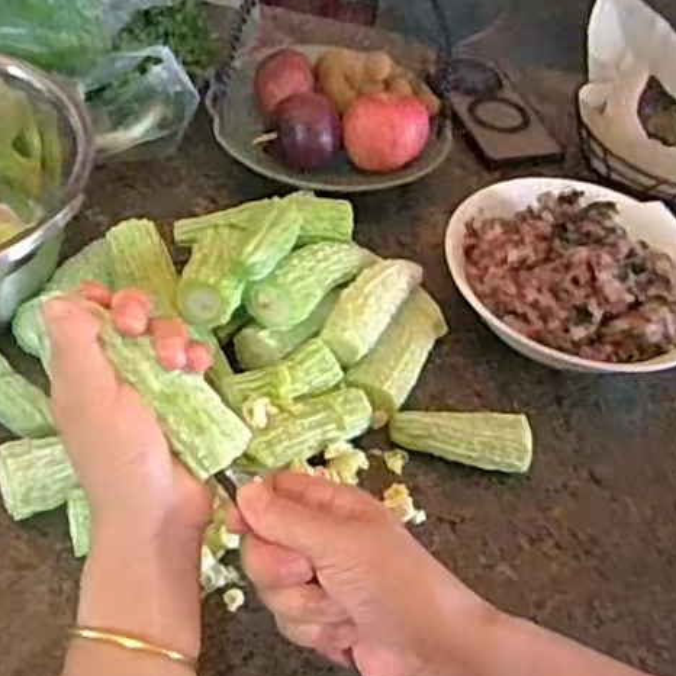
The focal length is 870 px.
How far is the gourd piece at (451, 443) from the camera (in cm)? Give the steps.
Edge pixels: (388, 434), (533, 445)
Real span ~ 9.5 cm
Apparent span = sqrt((533 - 388)**2 + (445 - 434)**2) = 145 px
Depth = focal length * real span / apparent span = 870 * 9.5 / 145 = 57.0 cm
